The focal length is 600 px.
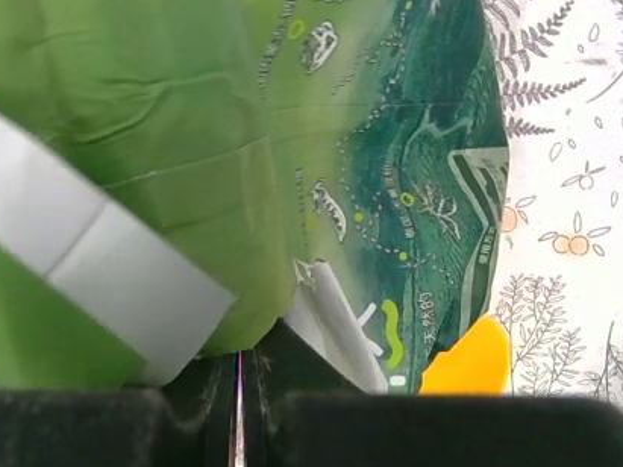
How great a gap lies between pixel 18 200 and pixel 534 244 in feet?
0.951

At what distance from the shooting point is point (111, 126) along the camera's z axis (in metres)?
0.072

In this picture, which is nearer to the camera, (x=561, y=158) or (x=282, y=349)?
(x=282, y=349)

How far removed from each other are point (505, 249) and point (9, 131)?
0.945 ft

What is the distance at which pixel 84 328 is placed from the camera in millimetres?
72

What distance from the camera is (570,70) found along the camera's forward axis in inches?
12.01

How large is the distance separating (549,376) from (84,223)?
0.299 meters

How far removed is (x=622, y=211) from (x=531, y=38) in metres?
0.096

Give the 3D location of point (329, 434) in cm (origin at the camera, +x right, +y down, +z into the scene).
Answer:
(0.1, 1.1, 3.4)

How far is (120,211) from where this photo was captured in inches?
2.78

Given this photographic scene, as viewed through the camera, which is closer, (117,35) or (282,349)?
(117,35)

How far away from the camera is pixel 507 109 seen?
0.311 meters

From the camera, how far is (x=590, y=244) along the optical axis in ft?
1.017

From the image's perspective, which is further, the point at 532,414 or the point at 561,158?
the point at 561,158

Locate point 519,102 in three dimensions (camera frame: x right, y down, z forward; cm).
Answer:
(10.4, -6.7, 31.0)

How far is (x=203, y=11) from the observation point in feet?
0.271

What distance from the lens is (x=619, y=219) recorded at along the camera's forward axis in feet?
1.008

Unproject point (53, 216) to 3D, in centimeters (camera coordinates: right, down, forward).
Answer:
(-2.9, -0.2, 6.5)

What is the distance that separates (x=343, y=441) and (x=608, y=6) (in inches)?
12.83

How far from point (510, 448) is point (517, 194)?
29.6 cm

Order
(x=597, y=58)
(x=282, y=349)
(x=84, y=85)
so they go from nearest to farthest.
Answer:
(x=84, y=85)
(x=282, y=349)
(x=597, y=58)

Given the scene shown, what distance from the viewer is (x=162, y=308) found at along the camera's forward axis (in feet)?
0.255

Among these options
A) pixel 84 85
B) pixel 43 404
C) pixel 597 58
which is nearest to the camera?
pixel 43 404
